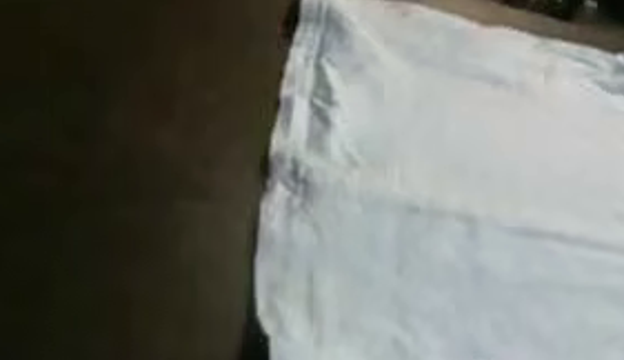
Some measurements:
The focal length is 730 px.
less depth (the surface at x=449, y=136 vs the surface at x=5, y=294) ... The surface at x=5, y=294
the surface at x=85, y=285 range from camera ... 26.0 centimetres
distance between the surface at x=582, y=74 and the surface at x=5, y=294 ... 44.7 centimetres
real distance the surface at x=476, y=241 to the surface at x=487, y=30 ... 28.9 centimetres
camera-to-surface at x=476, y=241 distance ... 33.8 centimetres
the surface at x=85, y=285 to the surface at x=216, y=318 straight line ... 4.8 centimetres
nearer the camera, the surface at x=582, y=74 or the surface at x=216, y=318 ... The surface at x=216, y=318
